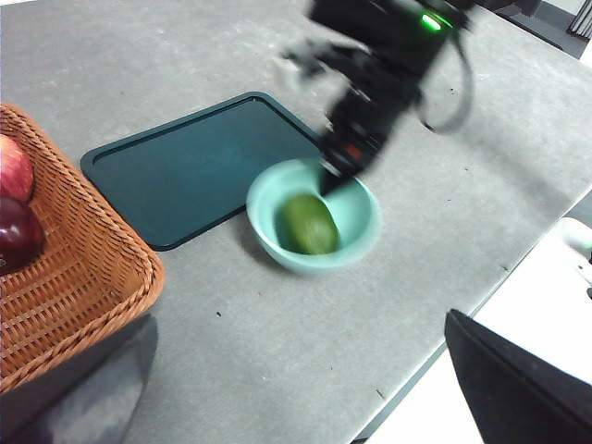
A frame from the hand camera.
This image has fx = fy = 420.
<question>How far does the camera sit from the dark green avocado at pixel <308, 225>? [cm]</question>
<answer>40 centimetres.</answer>
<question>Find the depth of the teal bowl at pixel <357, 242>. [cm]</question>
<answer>41 centimetres.</answer>
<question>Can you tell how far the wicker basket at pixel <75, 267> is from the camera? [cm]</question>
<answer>38 centimetres.</answer>
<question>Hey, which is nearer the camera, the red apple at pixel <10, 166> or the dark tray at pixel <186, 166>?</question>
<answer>The red apple.</answer>
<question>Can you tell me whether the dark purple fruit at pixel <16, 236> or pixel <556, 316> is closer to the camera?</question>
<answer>The dark purple fruit at pixel <16, 236>.</answer>
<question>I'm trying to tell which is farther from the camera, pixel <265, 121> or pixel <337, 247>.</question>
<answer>Pixel <265, 121>.</answer>
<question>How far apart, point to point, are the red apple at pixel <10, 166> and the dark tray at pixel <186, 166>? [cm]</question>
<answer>17 centimetres.</answer>
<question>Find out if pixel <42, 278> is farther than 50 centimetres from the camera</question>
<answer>No.</answer>
